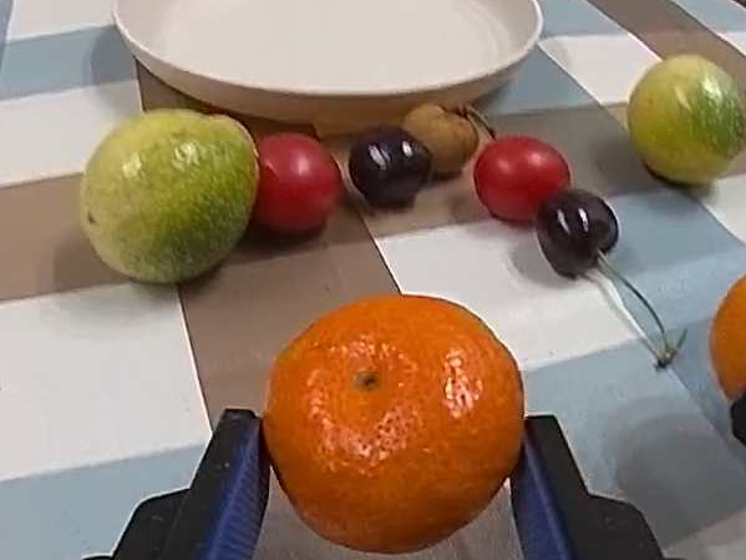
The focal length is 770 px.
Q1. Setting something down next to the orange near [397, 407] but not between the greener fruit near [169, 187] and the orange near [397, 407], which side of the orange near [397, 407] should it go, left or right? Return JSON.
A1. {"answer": "right"}

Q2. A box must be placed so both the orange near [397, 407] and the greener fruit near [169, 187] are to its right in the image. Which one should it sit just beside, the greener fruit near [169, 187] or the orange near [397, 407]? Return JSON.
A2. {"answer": "the greener fruit"}

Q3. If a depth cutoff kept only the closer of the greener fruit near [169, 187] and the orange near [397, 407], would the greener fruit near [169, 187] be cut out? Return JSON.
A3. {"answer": "yes"}

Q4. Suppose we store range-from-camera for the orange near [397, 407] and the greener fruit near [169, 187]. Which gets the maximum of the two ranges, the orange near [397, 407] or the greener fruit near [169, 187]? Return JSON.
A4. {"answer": "the greener fruit"}

